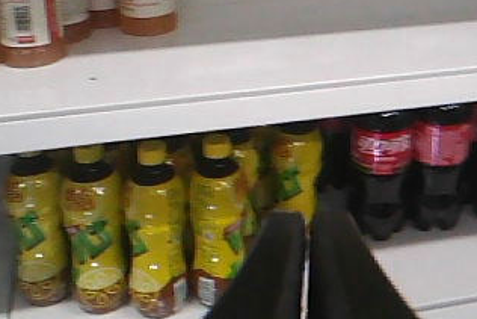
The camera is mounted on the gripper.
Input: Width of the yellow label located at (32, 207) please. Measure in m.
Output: 0.049 m
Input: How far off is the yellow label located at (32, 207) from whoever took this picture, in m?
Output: 0.805 m
